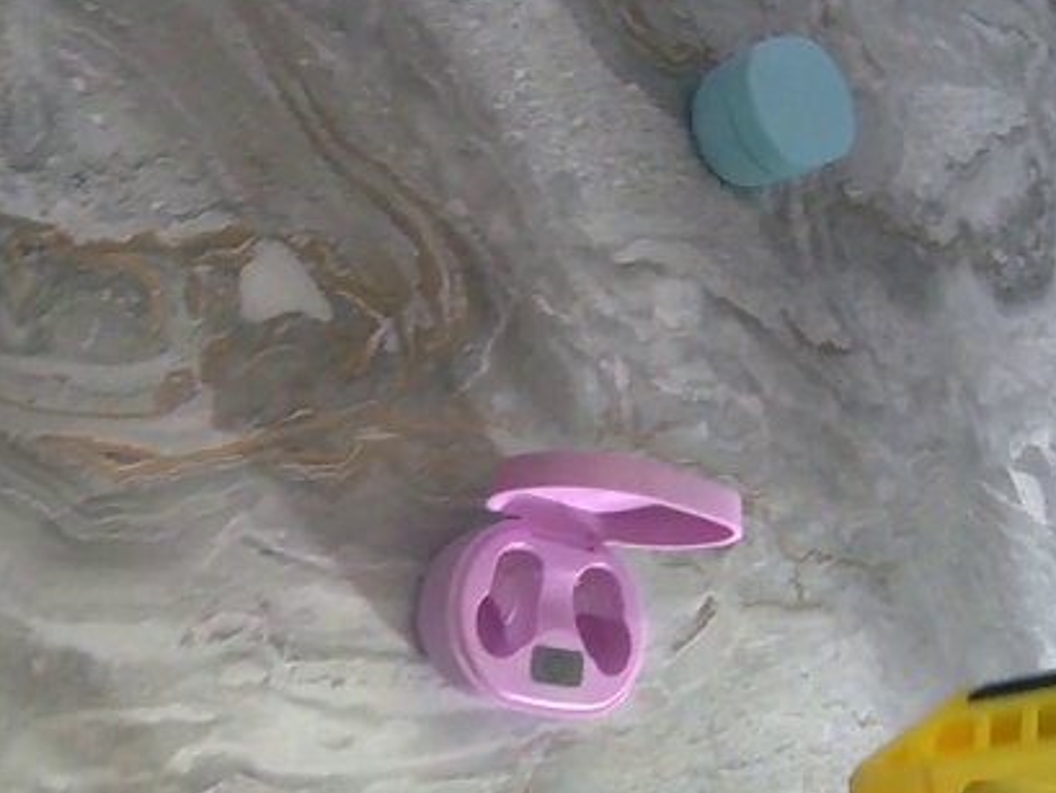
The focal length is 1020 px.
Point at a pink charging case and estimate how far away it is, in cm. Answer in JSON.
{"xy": [530, 610], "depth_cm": 22.0}
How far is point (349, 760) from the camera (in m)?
0.21
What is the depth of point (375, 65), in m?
0.24
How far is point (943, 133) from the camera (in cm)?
42.7
